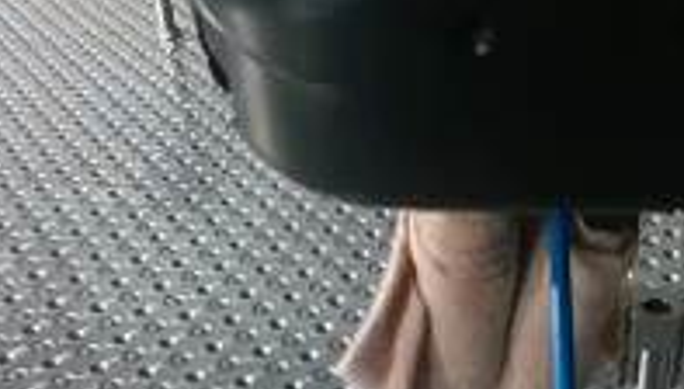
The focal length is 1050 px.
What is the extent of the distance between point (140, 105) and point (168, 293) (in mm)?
220

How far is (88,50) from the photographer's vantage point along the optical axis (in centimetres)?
75.6

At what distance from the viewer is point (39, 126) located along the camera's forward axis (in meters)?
0.641

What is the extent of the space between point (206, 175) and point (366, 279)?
0.461 ft

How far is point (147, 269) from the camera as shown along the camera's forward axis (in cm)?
48.8

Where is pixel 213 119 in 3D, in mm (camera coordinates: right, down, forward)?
(-74, -43, 635)

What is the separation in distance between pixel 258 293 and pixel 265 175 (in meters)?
0.117

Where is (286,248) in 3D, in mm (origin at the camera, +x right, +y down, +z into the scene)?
(-26, 25, 495)

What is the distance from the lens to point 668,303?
214 millimetres

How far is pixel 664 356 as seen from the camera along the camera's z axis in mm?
215

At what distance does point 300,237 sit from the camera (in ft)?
1.656

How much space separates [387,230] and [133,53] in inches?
12.24

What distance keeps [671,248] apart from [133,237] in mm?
252

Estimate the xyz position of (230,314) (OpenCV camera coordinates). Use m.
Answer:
(-0.047, 0.051, 0.448)

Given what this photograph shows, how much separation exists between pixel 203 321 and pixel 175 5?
432mm

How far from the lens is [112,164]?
589 mm

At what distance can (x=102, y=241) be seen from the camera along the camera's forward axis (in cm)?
51.5

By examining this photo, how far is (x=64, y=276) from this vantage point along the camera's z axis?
1.597ft
